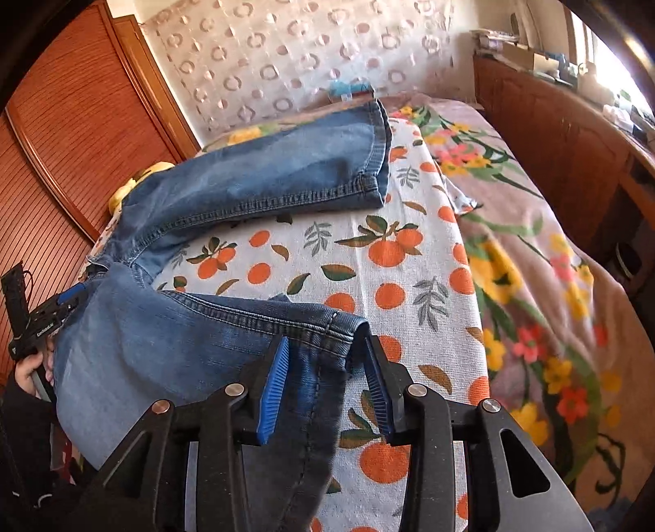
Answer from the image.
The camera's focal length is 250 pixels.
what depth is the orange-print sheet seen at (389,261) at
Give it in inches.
It's 6.8 inches away.

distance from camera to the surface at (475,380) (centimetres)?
Close to 11.2 centimetres.

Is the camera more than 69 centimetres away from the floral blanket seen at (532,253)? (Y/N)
N.

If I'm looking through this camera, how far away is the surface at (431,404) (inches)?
Around 2.7 inches.

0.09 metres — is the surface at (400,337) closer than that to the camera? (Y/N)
N.

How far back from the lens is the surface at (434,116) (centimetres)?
86.2 centimetres, roughly.

